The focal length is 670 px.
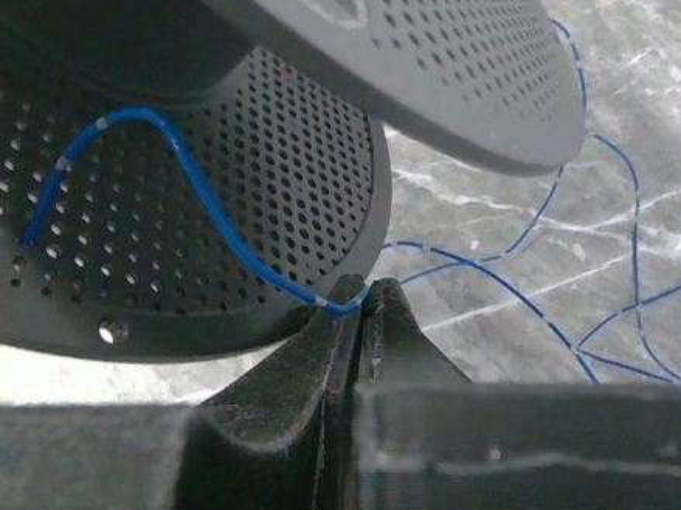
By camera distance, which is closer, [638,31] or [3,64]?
[3,64]

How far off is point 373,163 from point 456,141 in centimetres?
10.4

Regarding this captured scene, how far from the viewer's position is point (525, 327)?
33.9 centimetres

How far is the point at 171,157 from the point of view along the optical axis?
0.431ft

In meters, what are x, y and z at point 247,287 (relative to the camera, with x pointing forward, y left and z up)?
(0.132, 0.017, -0.006)

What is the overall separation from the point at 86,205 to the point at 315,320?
0.042 meters

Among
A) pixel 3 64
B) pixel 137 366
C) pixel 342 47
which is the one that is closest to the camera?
pixel 342 47

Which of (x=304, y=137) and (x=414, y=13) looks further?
(x=304, y=137)

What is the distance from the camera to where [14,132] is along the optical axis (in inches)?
4.31

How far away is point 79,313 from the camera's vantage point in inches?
4.11

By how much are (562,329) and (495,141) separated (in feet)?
0.894

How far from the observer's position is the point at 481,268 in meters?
0.346

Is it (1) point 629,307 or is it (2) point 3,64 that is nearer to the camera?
(2) point 3,64

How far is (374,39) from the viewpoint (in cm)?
7.5

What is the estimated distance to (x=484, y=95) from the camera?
3.65 inches

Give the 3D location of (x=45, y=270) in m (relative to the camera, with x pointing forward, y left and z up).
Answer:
(0.104, 0.044, -0.002)

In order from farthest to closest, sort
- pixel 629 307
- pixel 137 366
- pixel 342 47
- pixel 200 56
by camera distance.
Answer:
pixel 137 366, pixel 629 307, pixel 200 56, pixel 342 47

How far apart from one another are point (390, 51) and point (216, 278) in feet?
0.210

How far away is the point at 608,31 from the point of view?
36.1 centimetres

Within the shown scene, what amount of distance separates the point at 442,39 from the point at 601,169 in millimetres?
286

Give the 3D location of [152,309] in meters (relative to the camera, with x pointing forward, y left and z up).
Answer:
(0.114, 0.030, -0.009)

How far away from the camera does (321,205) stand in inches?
6.25

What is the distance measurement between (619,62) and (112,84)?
0.312 m
